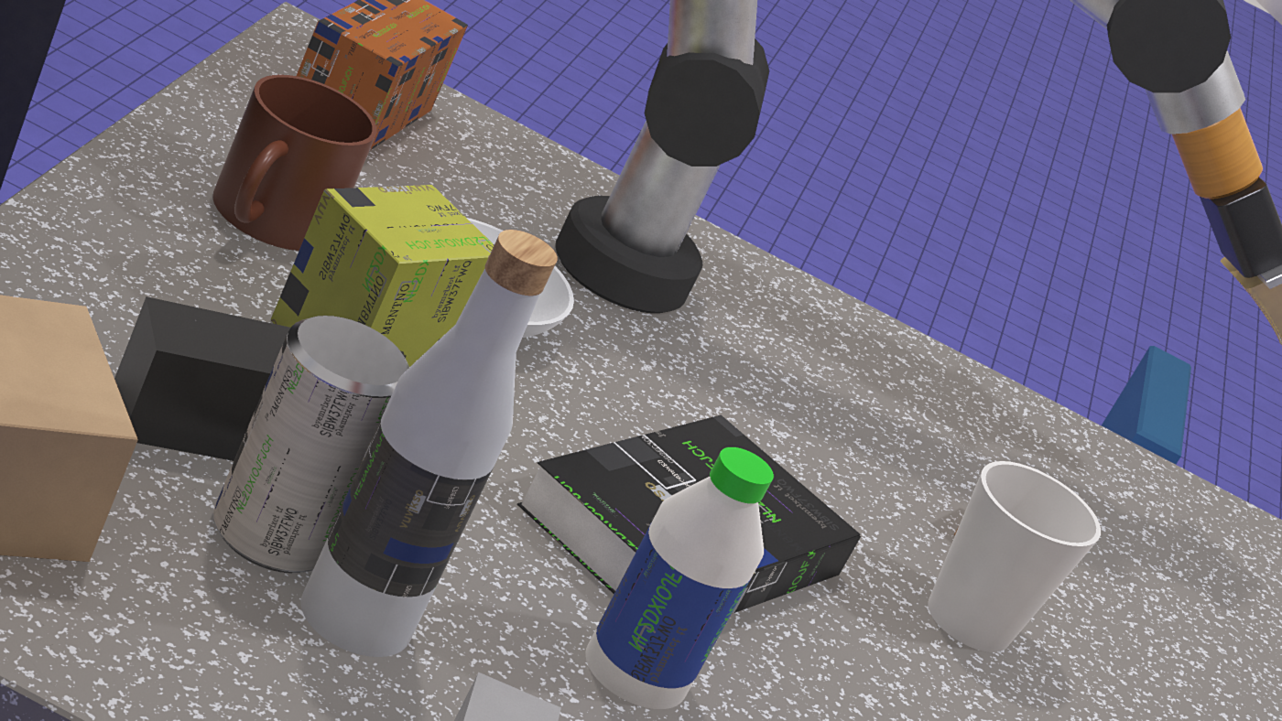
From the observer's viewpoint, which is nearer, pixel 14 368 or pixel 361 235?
pixel 14 368

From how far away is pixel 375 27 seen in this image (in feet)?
5.711

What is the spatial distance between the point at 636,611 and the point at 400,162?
53.9cm

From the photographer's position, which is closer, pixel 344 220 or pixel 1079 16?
pixel 344 220

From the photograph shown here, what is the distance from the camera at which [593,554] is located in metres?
1.425

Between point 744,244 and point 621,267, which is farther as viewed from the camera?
point 744,244

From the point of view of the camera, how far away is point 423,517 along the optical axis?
4.050ft

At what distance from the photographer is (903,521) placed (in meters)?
1.629

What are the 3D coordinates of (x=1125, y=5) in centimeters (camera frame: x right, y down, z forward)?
(30.3, -22.2, 158.6)

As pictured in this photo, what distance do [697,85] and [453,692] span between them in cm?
51.6

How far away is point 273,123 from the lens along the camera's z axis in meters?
1.551

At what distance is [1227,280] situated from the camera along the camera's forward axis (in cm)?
416.0

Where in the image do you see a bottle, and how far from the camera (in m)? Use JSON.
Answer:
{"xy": [682, 585], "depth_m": 1.302}

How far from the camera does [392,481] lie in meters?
1.229

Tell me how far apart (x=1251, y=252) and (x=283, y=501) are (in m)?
0.704

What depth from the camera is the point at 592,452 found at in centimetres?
147.2

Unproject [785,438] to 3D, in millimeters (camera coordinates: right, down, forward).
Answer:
(94, 51, 1655)

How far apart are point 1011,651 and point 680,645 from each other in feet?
1.012
